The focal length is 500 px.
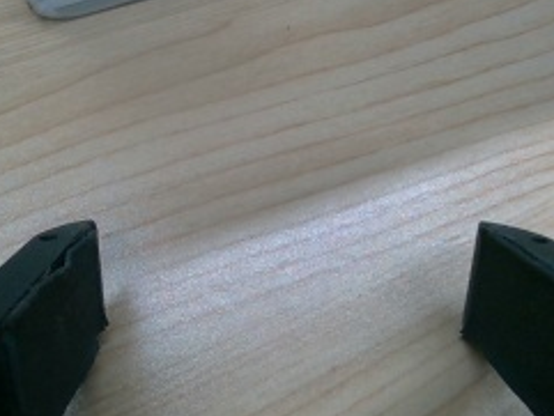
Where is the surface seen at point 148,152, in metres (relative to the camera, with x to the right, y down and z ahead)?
(-0.032, -0.014, 0.123)

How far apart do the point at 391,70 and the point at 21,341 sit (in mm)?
118

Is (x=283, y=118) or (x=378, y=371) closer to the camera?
(x=378, y=371)

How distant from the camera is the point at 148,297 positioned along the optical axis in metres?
0.104

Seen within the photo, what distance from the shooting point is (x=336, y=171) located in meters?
0.124

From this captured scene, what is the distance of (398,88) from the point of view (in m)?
0.140

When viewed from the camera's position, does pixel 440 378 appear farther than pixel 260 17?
No

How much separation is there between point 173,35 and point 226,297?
0.270ft

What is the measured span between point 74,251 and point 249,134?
0.062 meters

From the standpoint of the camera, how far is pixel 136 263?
10.8cm

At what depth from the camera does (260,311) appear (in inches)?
4.11

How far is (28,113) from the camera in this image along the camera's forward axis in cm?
12.7

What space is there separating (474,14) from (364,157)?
0.067 metres

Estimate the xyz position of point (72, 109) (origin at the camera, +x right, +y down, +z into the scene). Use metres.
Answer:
(-0.054, -0.026, 0.129)

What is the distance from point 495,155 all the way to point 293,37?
6.4 cm

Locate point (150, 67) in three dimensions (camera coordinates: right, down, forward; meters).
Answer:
(-0.036, -0.039, 0.138)

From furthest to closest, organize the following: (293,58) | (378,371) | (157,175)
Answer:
(293,58), (157,175), (378,371)

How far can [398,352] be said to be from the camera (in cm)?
10.2

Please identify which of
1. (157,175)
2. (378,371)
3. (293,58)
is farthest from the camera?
(293,58)

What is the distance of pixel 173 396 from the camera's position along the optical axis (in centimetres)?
9.4

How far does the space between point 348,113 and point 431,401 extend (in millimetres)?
73

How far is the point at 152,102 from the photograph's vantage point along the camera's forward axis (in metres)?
0.132

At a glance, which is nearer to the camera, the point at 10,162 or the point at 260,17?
the point at 10,162
